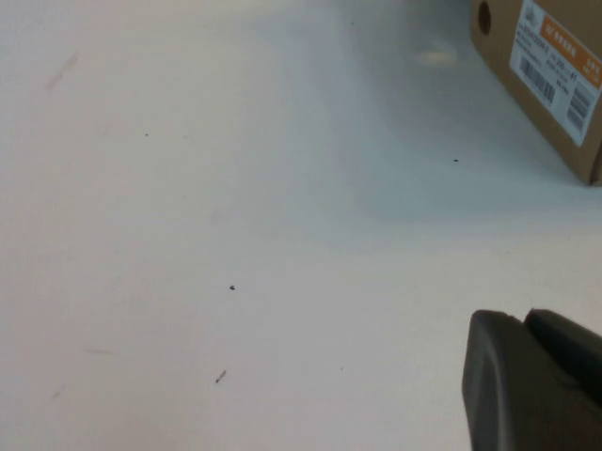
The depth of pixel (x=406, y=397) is 24 cm.
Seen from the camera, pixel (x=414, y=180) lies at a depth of 35 cm.
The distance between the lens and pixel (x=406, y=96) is 42 cm.
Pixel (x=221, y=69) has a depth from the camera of 46 cm.
